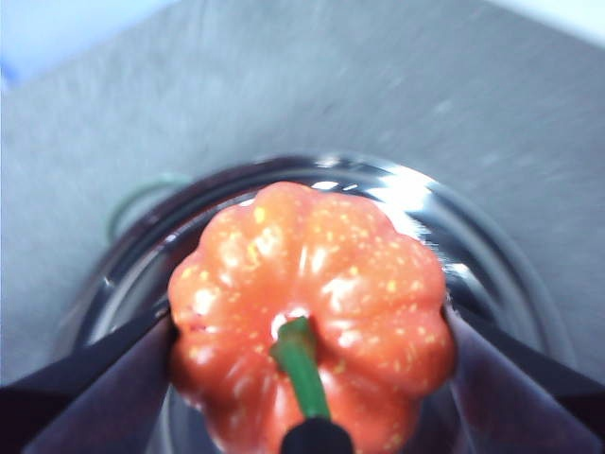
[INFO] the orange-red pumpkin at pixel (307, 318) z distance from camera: 9.7 cm
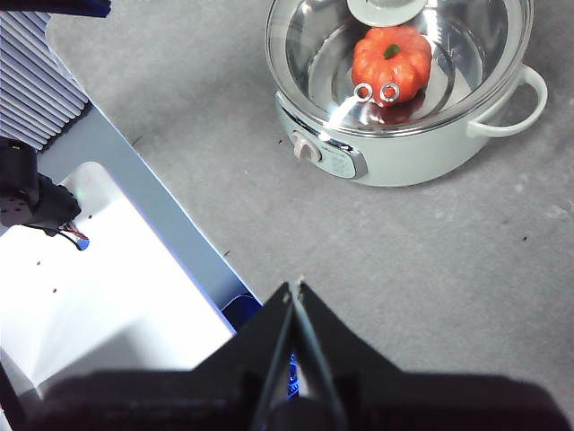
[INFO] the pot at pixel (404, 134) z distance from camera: 34.1 cm
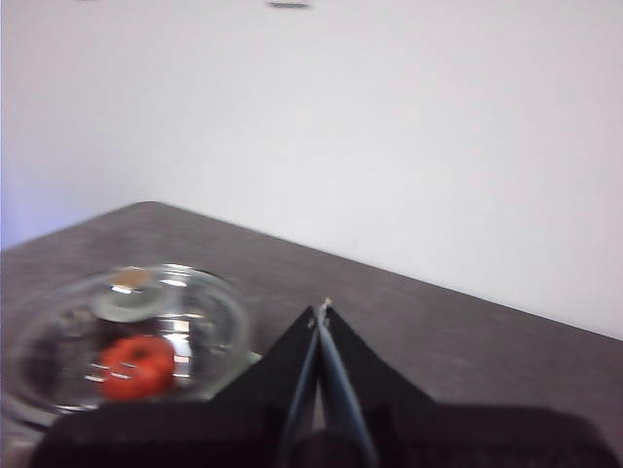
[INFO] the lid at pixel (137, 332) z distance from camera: 48.9 cm
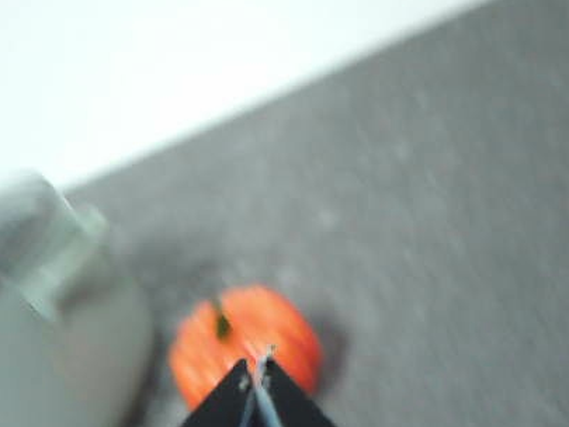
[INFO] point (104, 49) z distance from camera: 81.9 cm
